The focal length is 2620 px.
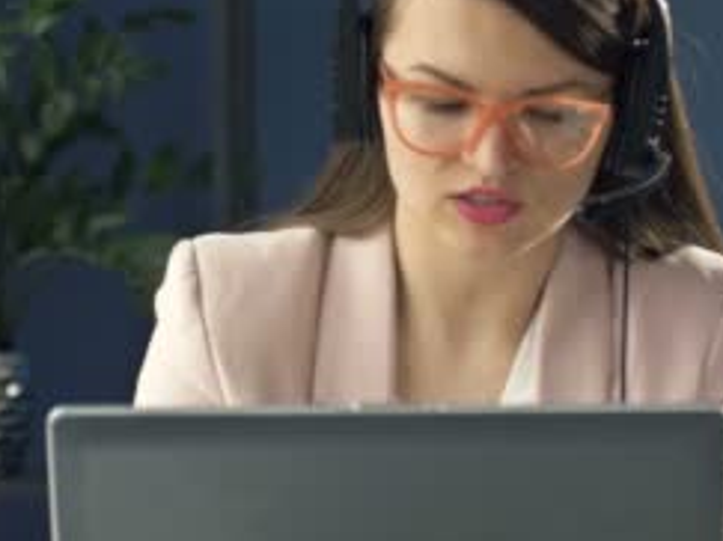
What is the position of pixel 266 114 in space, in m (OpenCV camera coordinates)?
(-0.14, -0.22, 3.77)

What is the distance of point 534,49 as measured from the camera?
6.58 ft

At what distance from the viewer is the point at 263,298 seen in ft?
7.25

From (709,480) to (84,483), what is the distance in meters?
0.35

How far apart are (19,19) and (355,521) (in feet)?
7.23

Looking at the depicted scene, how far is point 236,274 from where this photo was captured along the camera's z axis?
222 centimetres

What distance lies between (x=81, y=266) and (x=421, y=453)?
2352mm

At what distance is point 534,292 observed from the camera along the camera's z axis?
2303 mm

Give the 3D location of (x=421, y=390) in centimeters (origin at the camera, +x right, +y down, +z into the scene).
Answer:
(5, 10, 226)

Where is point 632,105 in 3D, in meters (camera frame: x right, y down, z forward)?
(0.21, -0.13, 2.07)

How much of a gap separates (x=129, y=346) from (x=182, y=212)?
0.69ft

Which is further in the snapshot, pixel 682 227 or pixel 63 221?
pixel 63 221

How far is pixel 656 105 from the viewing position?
2.07 m

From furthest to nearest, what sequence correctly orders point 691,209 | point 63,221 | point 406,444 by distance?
point 63,221 > point 691,209 > point 406,444

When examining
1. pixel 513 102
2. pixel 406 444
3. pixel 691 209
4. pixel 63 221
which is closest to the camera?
pixel 406 444

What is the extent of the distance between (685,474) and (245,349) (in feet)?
2.54

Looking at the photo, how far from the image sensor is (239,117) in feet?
11.5

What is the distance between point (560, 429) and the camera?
147 cm

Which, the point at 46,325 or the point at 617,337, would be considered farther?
the point at 46,325

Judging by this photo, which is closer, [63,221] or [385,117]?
[385,117]

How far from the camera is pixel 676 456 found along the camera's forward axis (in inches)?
57.9

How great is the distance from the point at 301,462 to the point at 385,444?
0.16ft

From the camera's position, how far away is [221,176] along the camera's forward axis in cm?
337
